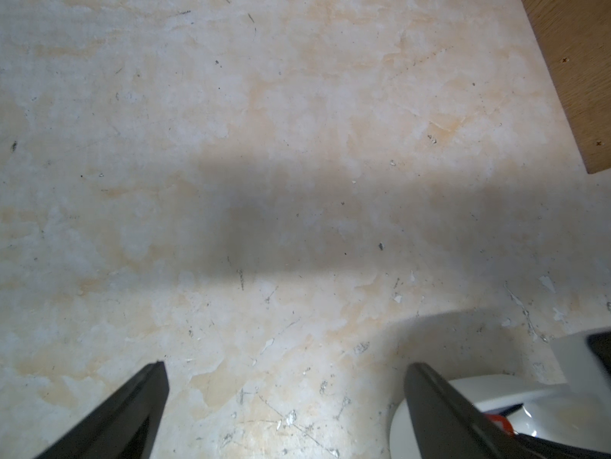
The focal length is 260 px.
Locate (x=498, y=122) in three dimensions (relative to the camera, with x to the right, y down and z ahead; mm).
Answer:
(212, -111, 293)

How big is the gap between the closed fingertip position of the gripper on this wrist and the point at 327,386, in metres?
0.14

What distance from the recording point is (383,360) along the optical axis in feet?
0.73

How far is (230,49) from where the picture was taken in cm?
25.2

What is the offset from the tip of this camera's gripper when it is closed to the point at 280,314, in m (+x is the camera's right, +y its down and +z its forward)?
(-0.017, 0.016, 0.119)

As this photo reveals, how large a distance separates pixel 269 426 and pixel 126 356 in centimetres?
12.0

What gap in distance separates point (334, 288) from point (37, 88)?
30.6 cm

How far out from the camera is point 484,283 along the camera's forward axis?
254 mm

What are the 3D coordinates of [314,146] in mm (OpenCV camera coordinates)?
(8, -75, 248)

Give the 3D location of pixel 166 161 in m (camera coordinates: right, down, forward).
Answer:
(-0.123, -0.056, 0.220)

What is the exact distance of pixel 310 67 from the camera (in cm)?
26.5

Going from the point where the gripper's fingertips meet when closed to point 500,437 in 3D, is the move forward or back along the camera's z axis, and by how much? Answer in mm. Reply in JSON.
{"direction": "back", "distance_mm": 32}

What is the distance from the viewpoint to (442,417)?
0.08 m

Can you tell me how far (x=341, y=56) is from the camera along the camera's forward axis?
0.899 ft

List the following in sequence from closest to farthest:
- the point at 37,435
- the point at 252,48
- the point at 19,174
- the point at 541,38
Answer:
the point at 37,435, the point at 19,174, the point at 252,48, the point at 541,38

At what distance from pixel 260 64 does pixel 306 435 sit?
0.31 metres

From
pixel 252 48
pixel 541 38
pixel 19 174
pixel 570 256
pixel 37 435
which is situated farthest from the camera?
pixel 541 38

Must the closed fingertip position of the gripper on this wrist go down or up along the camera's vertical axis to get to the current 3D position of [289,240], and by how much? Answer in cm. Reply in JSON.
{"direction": "up", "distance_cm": 4.2}

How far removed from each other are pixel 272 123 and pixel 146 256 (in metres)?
0.16

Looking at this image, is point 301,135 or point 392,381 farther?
point 301,135

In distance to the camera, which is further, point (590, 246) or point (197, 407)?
point (590, 246)

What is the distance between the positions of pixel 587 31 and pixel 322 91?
0.952 feet

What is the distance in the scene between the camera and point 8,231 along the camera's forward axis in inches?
7.39

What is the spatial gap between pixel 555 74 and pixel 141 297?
0.49 metres

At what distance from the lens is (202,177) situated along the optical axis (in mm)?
223

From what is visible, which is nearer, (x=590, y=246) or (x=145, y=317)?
(x=145, y=317)

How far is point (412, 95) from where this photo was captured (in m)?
0.28
